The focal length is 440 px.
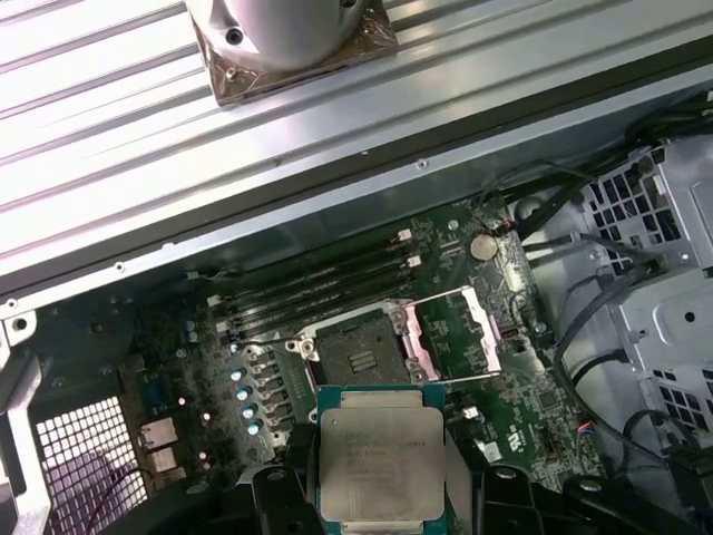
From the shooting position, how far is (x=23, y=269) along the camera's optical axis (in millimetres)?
192

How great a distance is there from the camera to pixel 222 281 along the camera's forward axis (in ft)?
1.100

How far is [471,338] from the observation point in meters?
0.332

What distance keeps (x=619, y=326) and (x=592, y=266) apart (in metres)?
0.101

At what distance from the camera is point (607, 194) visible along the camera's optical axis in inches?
12.42

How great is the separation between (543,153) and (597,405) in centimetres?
20.1

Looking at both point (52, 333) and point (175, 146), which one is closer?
point (52, 333)

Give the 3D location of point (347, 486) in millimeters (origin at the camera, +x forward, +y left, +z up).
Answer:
(150, 2, -73)

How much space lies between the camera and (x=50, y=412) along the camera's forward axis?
23.6cm

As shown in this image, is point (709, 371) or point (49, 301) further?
point (709, 371)

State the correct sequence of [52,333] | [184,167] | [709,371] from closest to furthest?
[52,333] → [709,371] → [184,167]

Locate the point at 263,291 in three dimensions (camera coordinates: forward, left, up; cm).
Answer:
(33.6, 6.9, -1.4)

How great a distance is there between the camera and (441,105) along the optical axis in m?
0.363

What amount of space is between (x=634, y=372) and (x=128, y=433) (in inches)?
14.75

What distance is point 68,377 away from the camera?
235mm

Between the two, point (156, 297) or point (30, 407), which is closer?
point (30, 407)

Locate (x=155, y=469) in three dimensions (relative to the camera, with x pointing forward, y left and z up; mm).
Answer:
(302, 137, -136)

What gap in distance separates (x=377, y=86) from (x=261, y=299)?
201 mm

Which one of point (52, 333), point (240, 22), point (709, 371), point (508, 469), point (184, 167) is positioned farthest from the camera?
point (184, 167)

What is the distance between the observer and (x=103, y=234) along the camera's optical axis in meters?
0.365

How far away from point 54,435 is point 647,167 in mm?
372

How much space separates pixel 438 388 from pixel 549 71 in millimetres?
315

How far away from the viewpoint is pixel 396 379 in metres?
0.327
